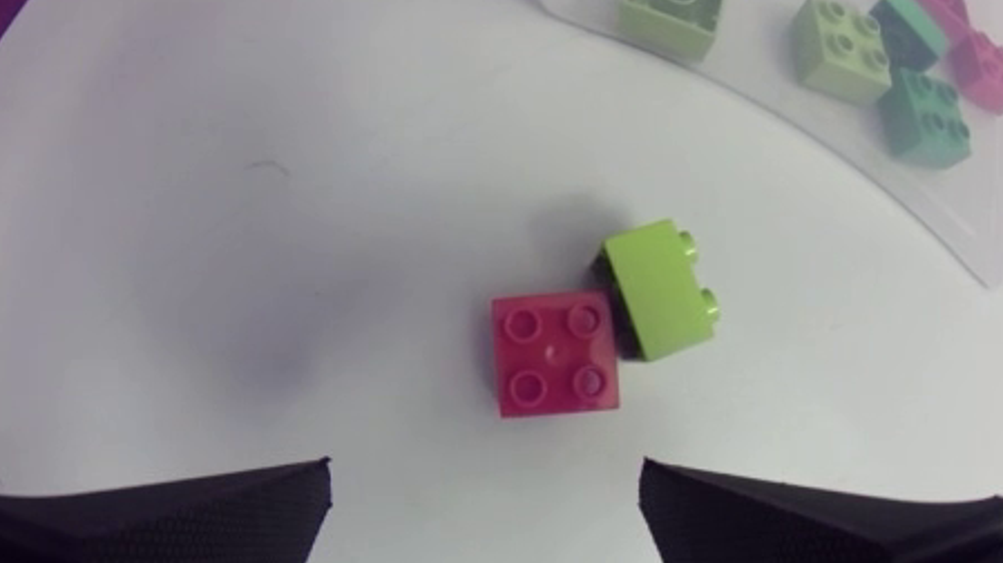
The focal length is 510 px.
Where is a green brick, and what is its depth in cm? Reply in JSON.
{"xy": [673, 1], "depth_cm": 12.4}
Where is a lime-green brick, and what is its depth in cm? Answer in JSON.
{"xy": [673, 311], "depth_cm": 11.7}
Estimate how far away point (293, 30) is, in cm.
16.2
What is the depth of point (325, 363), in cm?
15.6
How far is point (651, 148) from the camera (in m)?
0.15
